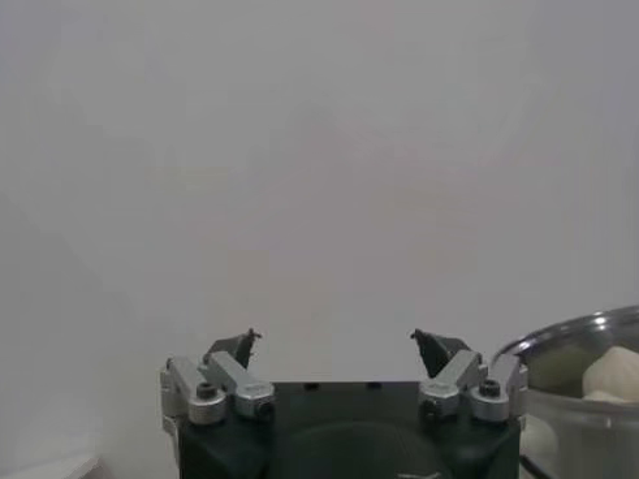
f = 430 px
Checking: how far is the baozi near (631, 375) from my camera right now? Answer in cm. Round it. Close to 40 cm.
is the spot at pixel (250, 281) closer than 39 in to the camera Yes.
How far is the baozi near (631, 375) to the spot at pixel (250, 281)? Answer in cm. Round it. The distance is about 50 cm.
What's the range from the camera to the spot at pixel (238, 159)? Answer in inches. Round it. About 28 in from the camera.
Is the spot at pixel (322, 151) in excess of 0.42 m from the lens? Yes.
